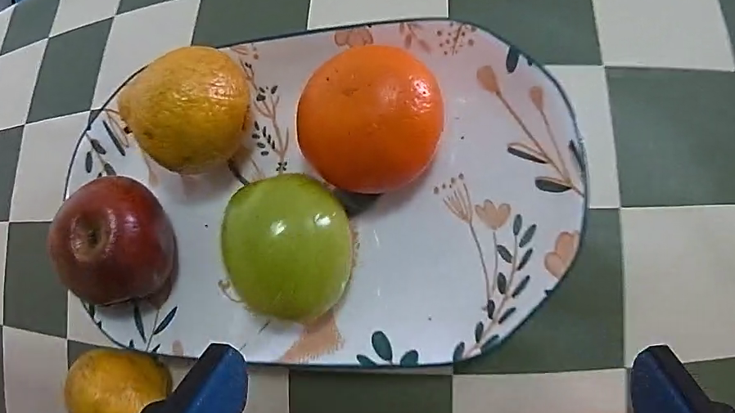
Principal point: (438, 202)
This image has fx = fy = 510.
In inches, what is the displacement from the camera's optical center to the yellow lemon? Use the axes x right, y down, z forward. (-4.2, -1.6, 7.7)
